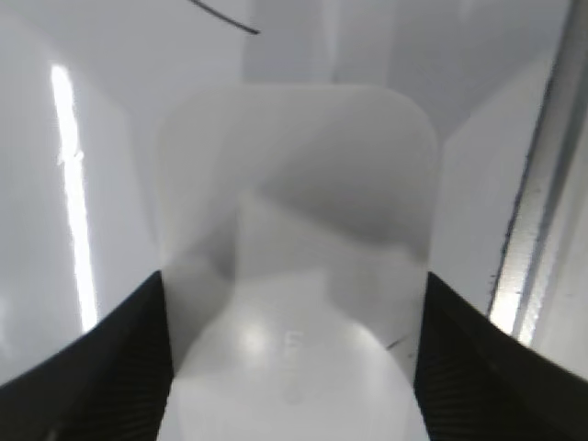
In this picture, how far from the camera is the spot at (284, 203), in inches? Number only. 3.9
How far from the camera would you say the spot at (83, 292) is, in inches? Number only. 8.1
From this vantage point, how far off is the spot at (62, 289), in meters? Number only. 0.207
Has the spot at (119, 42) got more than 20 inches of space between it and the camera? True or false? False
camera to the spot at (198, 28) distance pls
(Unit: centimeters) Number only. 16.1
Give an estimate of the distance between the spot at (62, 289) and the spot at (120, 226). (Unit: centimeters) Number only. 4.6
